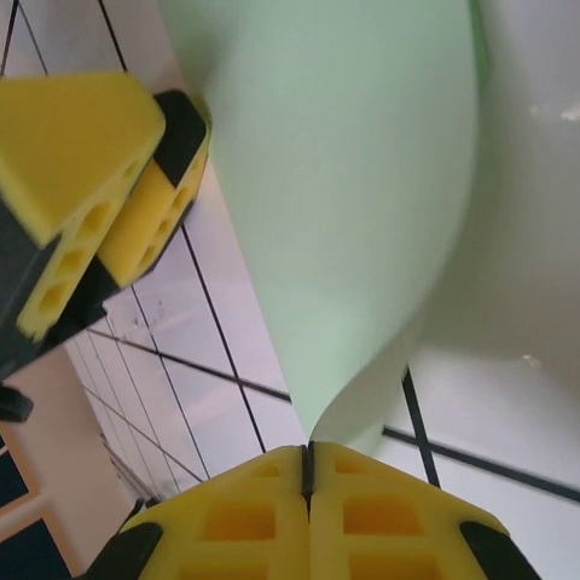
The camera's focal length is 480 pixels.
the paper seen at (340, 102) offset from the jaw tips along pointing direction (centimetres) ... 4.1
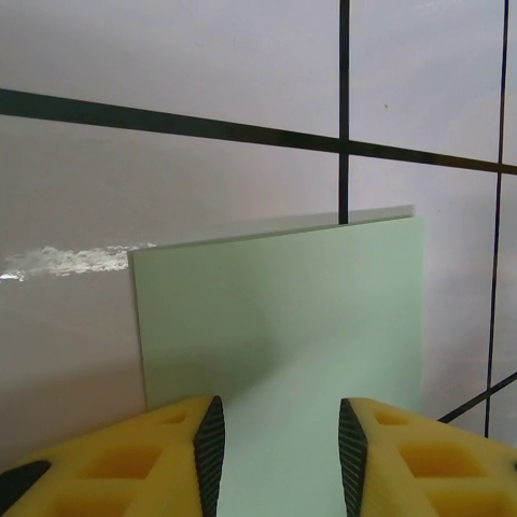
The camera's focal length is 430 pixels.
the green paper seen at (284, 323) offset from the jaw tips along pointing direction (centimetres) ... 2.1
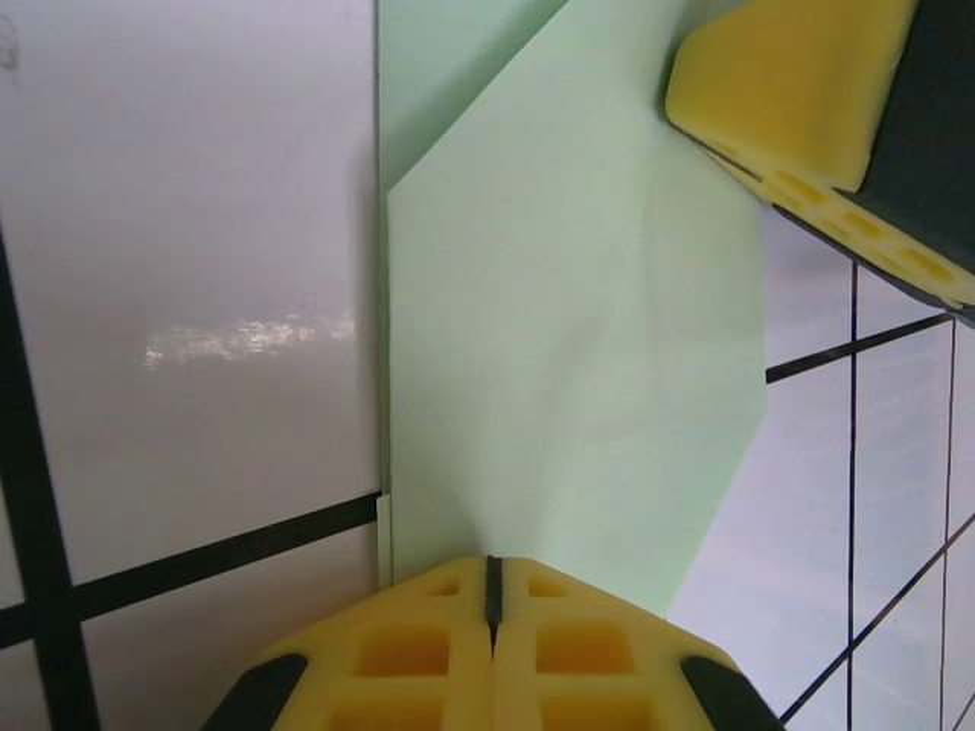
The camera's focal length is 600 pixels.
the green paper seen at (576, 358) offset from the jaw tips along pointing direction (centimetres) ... 2.7
